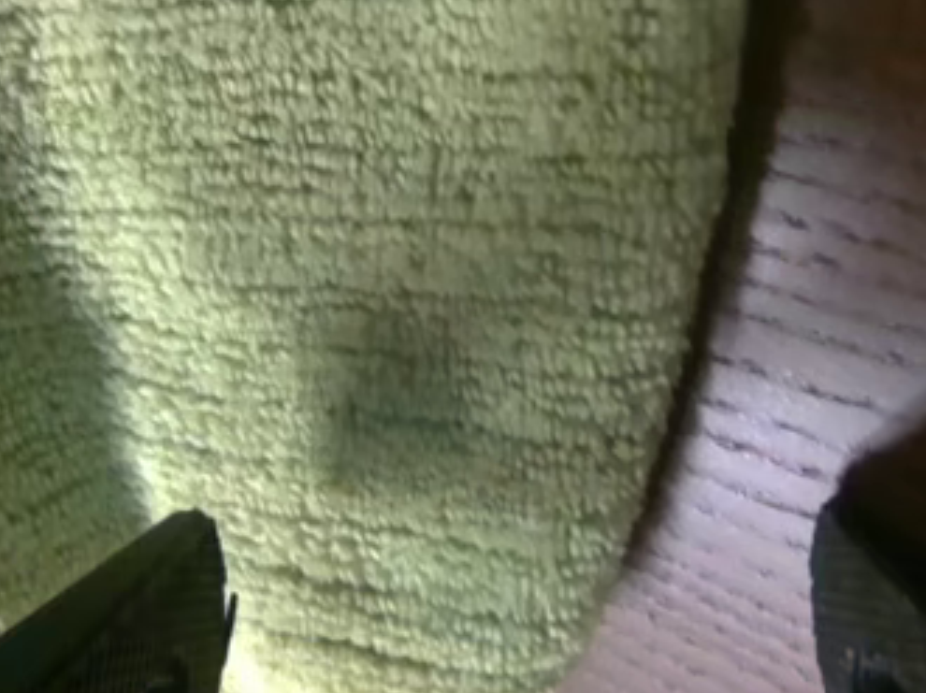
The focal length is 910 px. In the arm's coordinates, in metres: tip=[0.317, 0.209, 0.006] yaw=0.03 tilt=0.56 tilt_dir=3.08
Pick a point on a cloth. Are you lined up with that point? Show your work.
Cloth: pixel (214, 35)
Going straight down, the gripper lands at: (545, 524)
Error right in the picture ≈ -0.035 m
Error up in the picture ≈ 0.052 m
Picture right, in the arm's axes = (cos(yaw), sin(yaw)) = (cos(0.03), sin(0.03)) = (1.000, 0.030)
Picture up, in the arm's axes = (-sin(yaw), cos(yaw)) = (-0.030, 1.000)
Move = error right × picture right + error up × picture up = -0.035 × (1.000, 0.030) + 0.052 × (-0.030, 1.000) = (-0.037, 0.051) m
Goal = tip + move = (0.317, 0.209) + (-0.037, 0.051) = (0.280, 0.260) m
Length of the move = √((-0.037)² + 0.051²) = 0.063 m
Lined up (within 0.02 m)? 0.063 ≥ 0.02, so no
